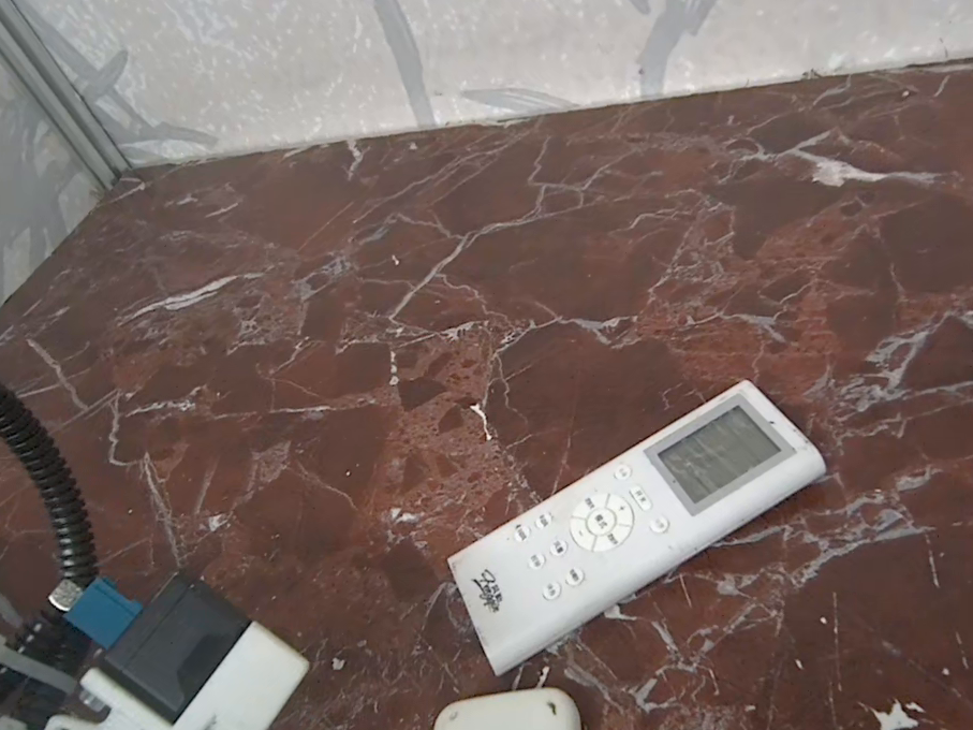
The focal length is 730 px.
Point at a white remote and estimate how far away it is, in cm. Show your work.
Location: (731, 458)
Edges: (471, 618), (792, 424)
Size in the image = √((792 − 471)² + (618 − 424)²) = 375 px
Real size ≈ 15.2 cm
Distance from the camera = focal length × real size ÷ size in the image = 730 × 15.2 ÷ 375 = 29.6 cm
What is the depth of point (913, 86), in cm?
44.7
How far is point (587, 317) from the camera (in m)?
0.407
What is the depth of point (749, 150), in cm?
45.7
